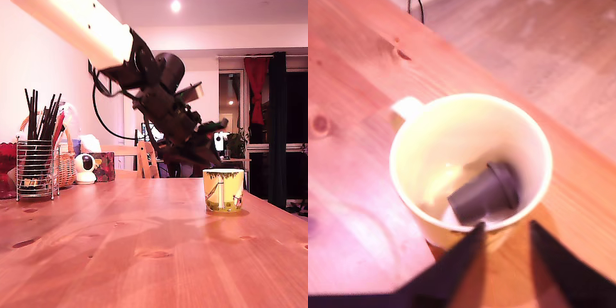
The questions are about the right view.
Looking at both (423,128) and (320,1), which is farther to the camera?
(320,1)

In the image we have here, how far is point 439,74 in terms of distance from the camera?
0.965 feet

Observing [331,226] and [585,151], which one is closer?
[331,226]

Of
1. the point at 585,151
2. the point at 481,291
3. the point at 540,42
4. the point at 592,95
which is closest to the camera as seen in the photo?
the point at 481,291

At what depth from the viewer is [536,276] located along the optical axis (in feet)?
0.34

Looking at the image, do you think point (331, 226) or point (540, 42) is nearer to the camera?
point (331, 226)

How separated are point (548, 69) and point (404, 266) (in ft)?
4.04

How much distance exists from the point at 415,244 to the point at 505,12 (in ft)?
4.75

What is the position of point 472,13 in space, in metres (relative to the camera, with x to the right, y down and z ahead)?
(0.046, -0.622, 1.444)

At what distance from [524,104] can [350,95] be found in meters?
0.15

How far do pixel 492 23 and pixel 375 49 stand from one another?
1.23 metres

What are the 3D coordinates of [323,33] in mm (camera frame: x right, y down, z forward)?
(-127, -112, 315)

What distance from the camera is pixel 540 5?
1505 millimetres

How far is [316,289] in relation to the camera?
0.672ft

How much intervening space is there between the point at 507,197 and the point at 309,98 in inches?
7.39

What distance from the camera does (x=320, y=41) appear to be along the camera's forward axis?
309mm

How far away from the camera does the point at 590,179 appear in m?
0.24

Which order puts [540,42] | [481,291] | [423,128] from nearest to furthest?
[481,291] → [423,128] → [540,42]

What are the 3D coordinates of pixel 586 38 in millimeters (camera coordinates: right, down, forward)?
(557, -517, 1408)

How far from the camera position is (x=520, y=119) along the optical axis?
6.93 inches

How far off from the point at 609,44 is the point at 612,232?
1.41m

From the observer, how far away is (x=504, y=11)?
1.46 meters

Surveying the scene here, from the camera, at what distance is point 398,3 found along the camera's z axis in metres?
1.44
